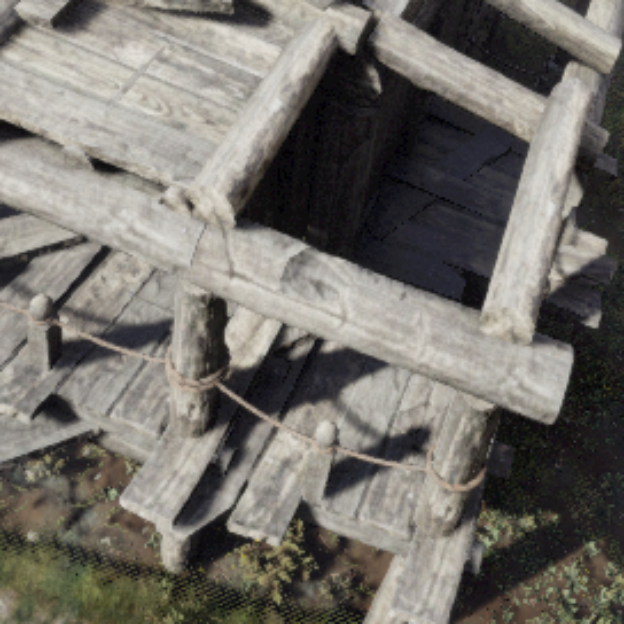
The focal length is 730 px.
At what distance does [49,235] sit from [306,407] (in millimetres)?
3182

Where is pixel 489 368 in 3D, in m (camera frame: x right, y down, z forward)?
(1.32, 0.40, 5.37)

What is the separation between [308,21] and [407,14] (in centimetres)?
111

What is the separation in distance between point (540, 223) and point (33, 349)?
4.69 metres

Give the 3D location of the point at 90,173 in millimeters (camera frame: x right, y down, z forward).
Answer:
(-1613, -1077, 5788)

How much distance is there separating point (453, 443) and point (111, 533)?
510cm

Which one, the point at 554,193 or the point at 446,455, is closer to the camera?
the point at 554,193

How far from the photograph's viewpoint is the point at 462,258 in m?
8.88

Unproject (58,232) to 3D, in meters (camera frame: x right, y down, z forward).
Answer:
(-2.54, -0.88, 8.14)

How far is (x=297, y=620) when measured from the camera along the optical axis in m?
9.18

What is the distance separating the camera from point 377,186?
9237 millimetres

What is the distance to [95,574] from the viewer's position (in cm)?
920

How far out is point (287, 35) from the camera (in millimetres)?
6349

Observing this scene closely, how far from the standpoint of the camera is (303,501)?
718 cm

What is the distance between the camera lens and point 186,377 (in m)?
6.67

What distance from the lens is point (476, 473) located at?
6377 millimetres

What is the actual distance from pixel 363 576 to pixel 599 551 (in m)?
3.17

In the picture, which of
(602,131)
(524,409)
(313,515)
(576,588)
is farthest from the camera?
(576,588)

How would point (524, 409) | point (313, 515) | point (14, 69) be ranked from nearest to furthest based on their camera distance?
point (524, 409) → point (14, 69) → point (313, 515)

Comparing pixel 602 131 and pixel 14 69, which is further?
pixel 602 131

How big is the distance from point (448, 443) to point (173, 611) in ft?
13.4

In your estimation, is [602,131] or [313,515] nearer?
[602,131]

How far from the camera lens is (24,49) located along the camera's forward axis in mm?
6006
